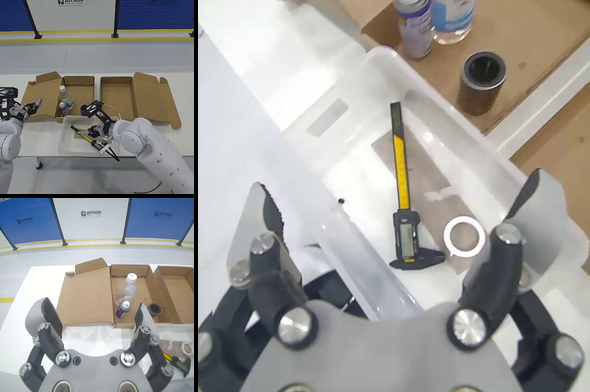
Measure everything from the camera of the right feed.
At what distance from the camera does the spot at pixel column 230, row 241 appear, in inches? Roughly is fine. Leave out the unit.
47
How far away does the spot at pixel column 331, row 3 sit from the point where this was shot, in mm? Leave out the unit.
290
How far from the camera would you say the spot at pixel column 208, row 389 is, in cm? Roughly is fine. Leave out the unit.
6
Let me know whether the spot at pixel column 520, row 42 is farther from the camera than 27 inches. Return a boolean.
False
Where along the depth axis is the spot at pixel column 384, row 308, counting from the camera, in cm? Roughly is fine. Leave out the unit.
31
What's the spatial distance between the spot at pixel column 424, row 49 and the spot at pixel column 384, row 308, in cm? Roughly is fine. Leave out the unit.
36
